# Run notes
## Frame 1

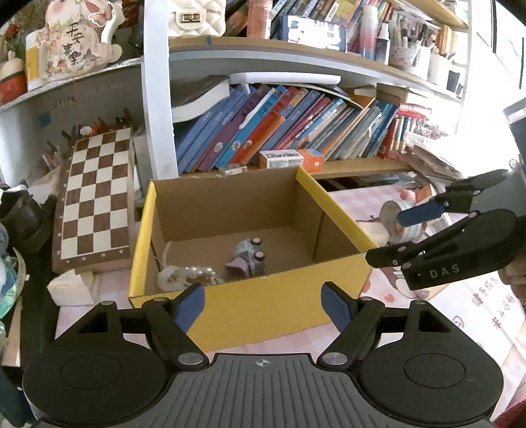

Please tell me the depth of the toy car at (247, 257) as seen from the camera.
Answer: The camera is 33.1 cm from the toy car at (247, 257).
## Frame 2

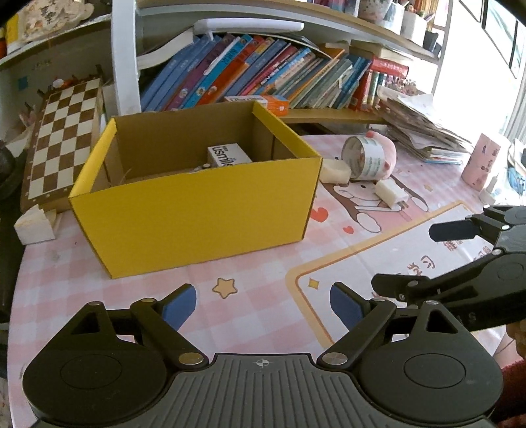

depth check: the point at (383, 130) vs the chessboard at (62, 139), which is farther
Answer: The point at (383, 130) sits farther back.
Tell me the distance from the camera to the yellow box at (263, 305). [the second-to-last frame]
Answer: Approximately 22.1 cm.
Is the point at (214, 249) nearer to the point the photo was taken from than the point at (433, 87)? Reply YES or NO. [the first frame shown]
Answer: YES
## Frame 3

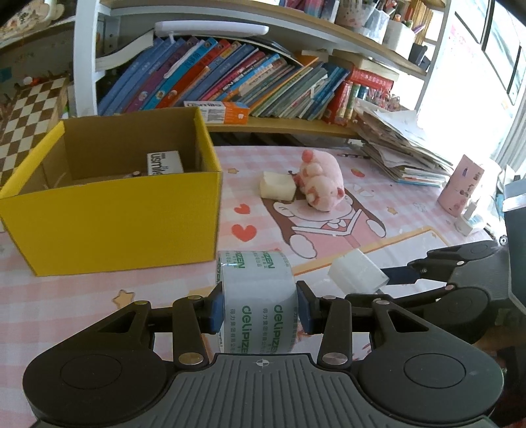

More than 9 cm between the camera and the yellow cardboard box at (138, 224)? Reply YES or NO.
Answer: YES
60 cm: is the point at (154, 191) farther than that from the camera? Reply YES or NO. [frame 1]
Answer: NO
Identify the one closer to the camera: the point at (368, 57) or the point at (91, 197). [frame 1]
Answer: Closer: the point at (91, 197)
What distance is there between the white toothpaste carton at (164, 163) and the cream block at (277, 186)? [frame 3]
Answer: Just about 18.0 cm.
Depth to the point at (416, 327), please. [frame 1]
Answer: Estimated at 6.7 cm.
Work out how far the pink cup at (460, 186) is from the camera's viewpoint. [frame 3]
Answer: About 48.5 cm.
